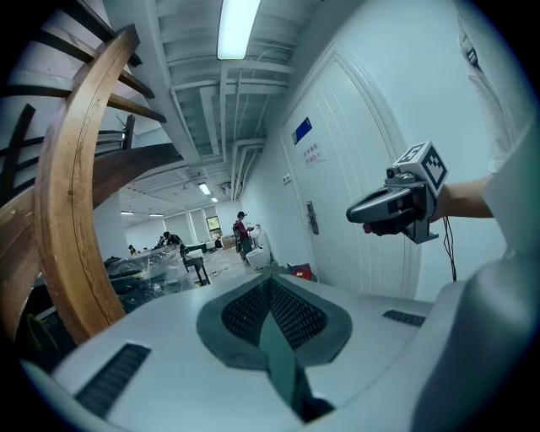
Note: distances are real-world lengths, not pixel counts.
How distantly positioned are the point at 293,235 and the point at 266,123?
1.74 m

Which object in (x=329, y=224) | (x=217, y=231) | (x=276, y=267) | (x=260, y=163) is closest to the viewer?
(x=329, y=224)

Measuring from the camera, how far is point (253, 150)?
85.13 inches

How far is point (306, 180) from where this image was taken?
1.20 metres

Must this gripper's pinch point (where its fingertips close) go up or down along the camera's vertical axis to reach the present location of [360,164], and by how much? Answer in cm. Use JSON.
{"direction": "up", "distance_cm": 34.6}

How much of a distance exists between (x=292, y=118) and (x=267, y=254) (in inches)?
120.90

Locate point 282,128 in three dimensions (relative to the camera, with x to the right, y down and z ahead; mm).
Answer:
(138, -981, 1320)

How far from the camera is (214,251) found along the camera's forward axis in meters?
5.42

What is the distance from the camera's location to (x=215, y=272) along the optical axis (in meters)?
3.52

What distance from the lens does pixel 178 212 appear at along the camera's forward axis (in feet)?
15.20

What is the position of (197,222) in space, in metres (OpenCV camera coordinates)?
(-3.007, 0.402, 4.774)

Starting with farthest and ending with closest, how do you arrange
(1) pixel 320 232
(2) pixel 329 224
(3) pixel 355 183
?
(1) pixel 320 232
(2) pixel 329 224
(3) pixel 355 183

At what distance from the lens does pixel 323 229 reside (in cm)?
115.0

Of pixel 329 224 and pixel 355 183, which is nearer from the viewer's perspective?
pixel 355 183

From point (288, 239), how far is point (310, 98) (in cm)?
187.0

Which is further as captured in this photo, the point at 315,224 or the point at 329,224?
the point at 315,224

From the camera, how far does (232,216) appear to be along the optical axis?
15.784 feet

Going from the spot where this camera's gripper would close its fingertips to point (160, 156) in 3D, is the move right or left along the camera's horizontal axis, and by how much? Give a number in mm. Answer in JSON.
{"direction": "left", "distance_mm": 1098}

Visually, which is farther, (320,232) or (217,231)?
(217,231)

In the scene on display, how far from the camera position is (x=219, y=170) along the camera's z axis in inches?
133.68

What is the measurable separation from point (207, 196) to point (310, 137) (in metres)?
4.14

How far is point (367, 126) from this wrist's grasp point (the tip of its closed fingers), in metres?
0.87

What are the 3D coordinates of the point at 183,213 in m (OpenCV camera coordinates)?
(-3.646, 0.056, 4.725)

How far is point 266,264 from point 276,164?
2585mm

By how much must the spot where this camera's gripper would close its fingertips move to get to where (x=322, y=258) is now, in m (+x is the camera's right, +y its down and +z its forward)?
(0.557, 0.445, 1.157)

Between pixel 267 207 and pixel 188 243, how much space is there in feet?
14.46

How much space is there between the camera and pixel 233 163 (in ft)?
7.82
